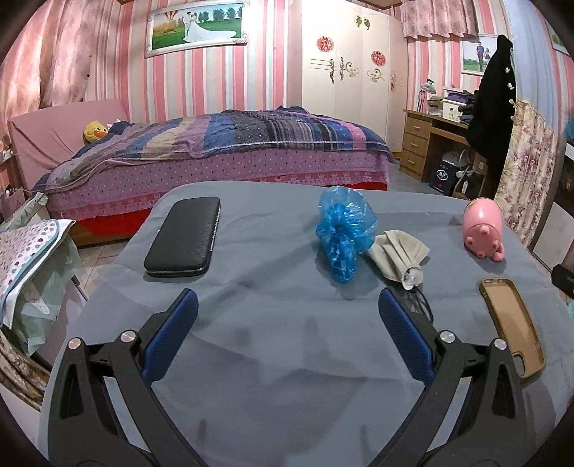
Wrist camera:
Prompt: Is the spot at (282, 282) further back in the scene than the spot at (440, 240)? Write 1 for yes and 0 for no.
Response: 0

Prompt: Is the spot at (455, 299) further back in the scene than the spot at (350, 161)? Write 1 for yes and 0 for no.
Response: 0

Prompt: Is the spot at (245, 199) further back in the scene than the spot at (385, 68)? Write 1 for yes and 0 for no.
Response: 0

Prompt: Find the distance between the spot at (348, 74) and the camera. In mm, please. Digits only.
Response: 2074

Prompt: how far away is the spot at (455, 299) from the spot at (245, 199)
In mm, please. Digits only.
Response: 328

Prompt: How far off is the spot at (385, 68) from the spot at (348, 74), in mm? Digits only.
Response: 602

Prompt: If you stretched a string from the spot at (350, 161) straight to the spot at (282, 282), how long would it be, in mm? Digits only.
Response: 1049

